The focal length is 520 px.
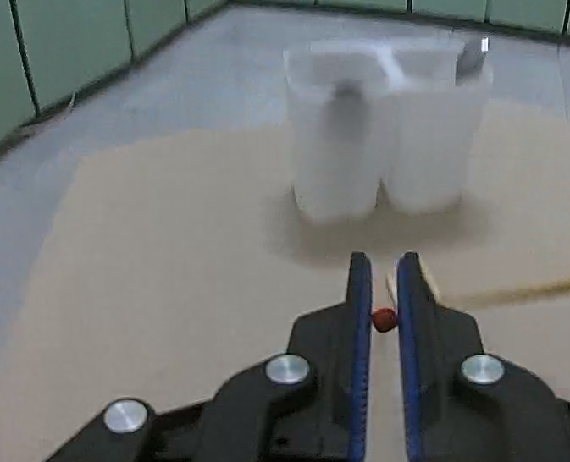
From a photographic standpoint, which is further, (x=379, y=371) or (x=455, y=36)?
(x=455, y=36)

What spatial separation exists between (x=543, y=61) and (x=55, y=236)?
1.997m

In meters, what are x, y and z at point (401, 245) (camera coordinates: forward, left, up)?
(0.380, -0.085, -0.012)

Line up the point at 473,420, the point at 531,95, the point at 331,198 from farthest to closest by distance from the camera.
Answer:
the point at 531,95 > the point at 331,198 > the point at 473,420

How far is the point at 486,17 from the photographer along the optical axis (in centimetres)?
203.1

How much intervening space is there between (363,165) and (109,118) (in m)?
1.435

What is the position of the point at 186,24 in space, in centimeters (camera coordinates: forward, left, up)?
(217.8, 46.6, 90.1)

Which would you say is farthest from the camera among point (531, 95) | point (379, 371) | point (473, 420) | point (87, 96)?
point (87, 96)

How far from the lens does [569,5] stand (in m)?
1.823

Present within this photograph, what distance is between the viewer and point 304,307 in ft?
1.129

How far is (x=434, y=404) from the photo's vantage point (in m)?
0.073

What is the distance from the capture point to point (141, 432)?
0.072 m

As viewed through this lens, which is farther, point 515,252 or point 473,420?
point 515,252

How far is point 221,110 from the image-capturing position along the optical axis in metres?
1.620

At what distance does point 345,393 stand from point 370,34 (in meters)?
2.228

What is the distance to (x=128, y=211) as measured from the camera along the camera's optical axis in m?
0.432

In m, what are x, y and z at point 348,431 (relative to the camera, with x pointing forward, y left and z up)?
(0.073, -0.008, -0.030)

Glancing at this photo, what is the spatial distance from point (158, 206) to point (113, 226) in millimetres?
43

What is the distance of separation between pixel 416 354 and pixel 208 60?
2010 millimetres

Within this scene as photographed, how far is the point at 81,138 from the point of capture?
60.84 inches

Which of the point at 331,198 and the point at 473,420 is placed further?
the point at 331,198

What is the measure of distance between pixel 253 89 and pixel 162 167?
132.1 centimetres

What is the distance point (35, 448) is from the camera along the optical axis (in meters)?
0.268
